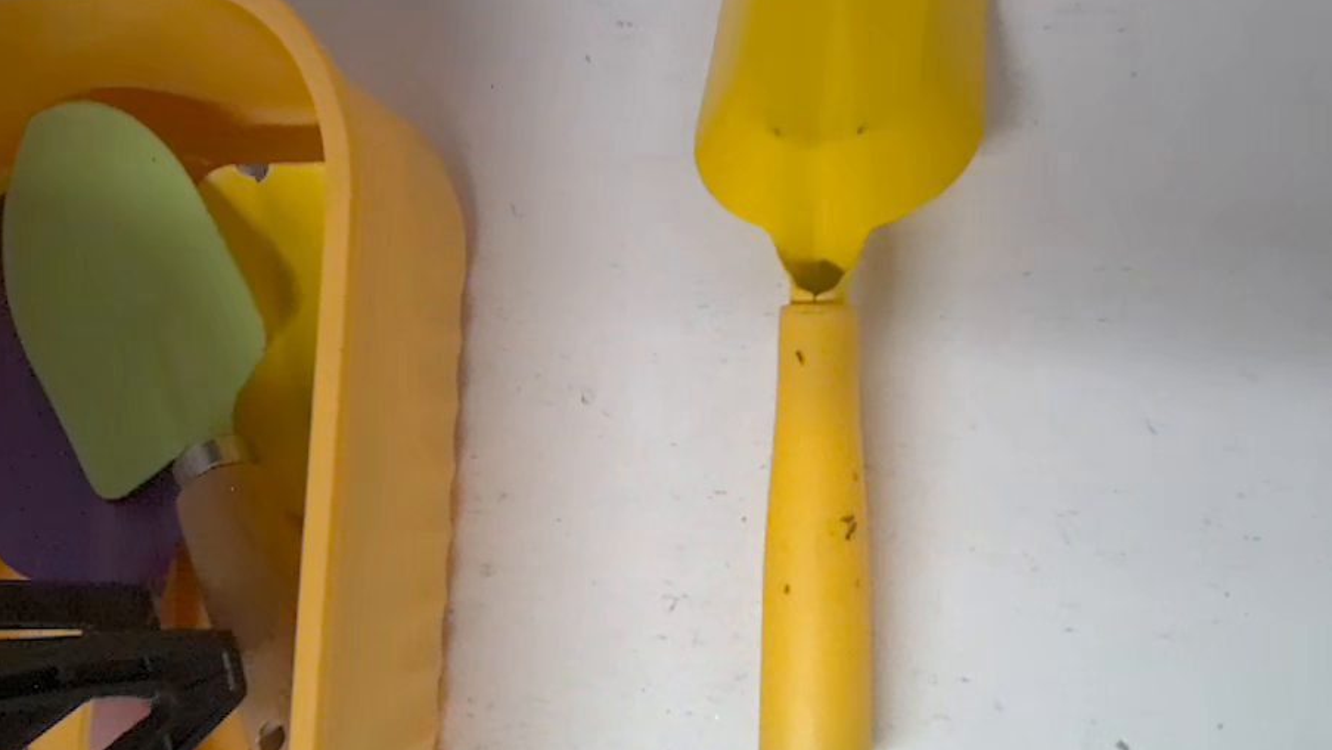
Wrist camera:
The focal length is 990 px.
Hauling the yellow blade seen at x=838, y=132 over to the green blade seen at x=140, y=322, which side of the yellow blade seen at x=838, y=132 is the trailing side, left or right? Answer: Right.
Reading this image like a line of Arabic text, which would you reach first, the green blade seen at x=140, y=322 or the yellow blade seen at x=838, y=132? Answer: The yellow blade.
